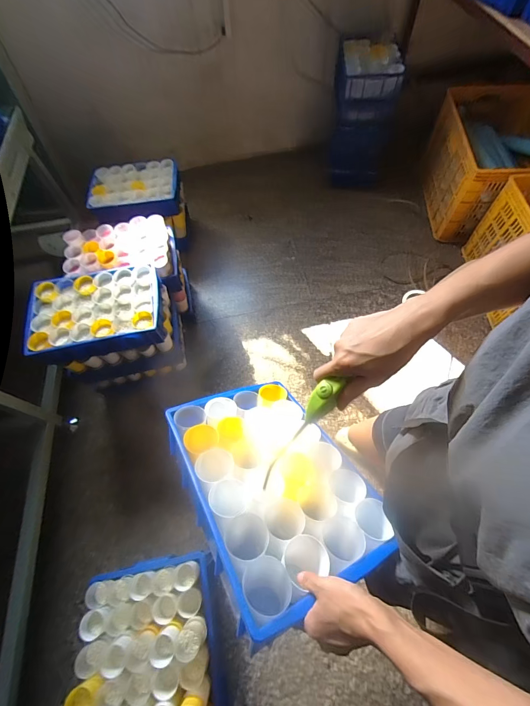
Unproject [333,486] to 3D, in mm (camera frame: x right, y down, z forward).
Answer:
(117, 228, 539)

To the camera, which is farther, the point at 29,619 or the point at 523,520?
the point at 29,619

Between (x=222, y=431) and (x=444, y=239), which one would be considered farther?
(x=444, y=239)

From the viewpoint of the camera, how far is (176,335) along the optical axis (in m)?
1.197

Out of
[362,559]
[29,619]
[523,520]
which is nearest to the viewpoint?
[523,520]

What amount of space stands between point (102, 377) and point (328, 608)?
1.040 meters

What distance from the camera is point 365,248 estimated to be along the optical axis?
1580mm

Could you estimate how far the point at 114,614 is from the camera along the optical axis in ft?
2.770

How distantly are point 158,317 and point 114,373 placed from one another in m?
0.342

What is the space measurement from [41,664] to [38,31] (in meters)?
2.213

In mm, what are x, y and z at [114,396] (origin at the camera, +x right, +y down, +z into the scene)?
(-598, 173, 1253)

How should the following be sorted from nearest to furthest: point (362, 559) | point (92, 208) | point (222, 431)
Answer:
1. point (362, 559)
2. point (222, 431)
3. point (92, 208)

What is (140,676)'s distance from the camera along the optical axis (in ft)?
2.491

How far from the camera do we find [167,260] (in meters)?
1.127

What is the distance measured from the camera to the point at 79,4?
1103 millimetres

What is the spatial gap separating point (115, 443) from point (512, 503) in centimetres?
128.8

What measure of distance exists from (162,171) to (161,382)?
88.9 centimetres

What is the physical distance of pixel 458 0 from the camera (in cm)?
118.6

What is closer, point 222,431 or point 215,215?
point 222,431

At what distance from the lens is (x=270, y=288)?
4.978ft

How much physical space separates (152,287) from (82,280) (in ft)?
0.712

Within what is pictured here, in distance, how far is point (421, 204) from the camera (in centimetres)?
162.5

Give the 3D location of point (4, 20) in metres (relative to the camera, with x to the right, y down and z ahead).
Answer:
(-1.002, -1.280, 1.211)
